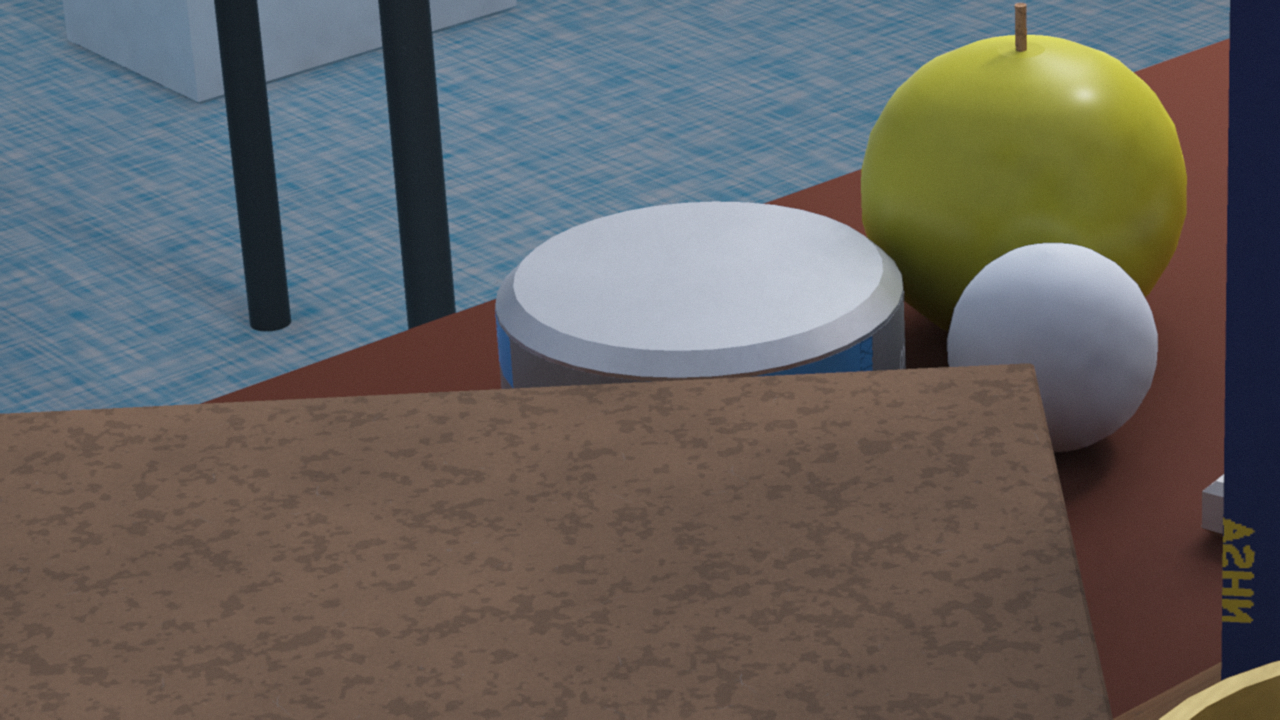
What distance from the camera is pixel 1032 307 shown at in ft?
2.373

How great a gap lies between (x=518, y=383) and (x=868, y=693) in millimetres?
193

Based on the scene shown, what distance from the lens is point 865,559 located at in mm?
606

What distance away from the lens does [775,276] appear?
74.9cm

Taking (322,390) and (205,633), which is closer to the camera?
(205,633)

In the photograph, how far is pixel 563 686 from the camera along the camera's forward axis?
0.573 meters

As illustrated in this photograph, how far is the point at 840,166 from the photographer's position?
263.7cm

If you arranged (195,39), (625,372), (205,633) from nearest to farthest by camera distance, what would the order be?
(205,633), (625,372), (195,39)

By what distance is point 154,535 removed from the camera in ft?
2.063

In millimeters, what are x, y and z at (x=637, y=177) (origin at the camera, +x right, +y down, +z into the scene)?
(-2, -133, 2640)

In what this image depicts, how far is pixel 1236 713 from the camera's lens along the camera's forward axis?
456 mm

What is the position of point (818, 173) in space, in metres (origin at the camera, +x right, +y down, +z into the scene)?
(0.129, -0.135, 2.627)

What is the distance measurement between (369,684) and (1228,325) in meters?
0.147

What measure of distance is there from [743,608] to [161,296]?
1.931m

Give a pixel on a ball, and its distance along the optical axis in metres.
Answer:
(1062, 335), 0.721 metres

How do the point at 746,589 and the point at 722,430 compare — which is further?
the point at 722,430

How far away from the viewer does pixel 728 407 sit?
662 mm

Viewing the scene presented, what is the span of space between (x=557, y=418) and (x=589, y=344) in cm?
6.5
